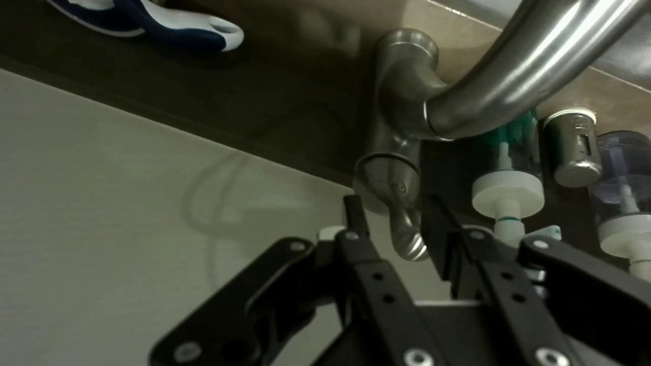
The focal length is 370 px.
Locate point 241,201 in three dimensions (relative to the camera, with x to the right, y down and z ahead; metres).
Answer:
(-0.083, 0.017, 0.358)

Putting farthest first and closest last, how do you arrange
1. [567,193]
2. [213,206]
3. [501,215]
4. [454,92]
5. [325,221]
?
[567,193] > [325,221] > [213,206] > [501,215] > [454,92]

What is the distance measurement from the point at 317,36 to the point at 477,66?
239mm

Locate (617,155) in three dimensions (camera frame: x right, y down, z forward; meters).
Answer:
(0.295, -0.029, 0.381)

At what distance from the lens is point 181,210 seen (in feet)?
1.115

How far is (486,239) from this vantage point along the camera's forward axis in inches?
4.89

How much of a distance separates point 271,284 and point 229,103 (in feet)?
1.031

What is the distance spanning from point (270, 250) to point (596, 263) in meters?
0.097

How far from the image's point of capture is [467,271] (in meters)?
0.112

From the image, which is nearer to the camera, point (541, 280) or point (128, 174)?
point (541, 280)

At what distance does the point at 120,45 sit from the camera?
37.1 centimetres

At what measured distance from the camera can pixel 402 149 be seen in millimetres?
273

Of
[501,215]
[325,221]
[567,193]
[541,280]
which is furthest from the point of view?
[567,193]

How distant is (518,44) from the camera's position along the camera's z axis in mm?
136

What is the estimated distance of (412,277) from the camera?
37.6 cm

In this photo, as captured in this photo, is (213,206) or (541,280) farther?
(213,206)

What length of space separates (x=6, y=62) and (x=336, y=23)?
30.7 centimetres

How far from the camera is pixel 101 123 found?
352mm

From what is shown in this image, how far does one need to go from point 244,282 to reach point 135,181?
28.3cm

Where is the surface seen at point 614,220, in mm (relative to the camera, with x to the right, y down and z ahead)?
(270, 35, 352)

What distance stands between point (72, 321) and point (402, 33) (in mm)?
360

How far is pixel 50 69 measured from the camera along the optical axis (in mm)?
350

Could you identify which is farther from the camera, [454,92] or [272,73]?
[272,73]
